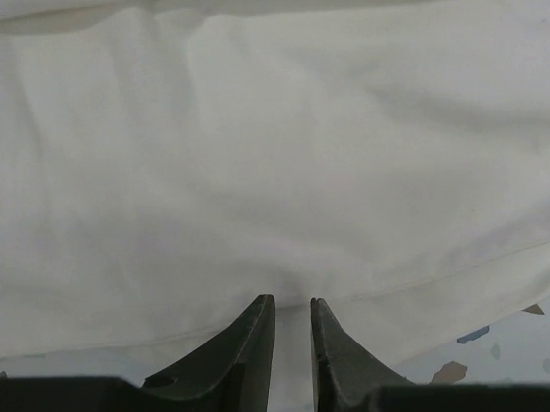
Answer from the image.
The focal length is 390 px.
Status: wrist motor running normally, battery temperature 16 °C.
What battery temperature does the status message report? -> The battery temperature is reported as 16 °C.
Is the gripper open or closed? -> Partly open
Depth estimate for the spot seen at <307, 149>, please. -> The distance between the lens and the spot seen at <307, 149> is 16.3 centimetres.
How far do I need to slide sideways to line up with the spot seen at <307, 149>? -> The TCP must translate sideways to align with the spot seen at <307, 149>, by 0.6 centimetres to the right.
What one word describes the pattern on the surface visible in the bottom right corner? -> Speckled
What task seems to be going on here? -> Handling a piece of cloth
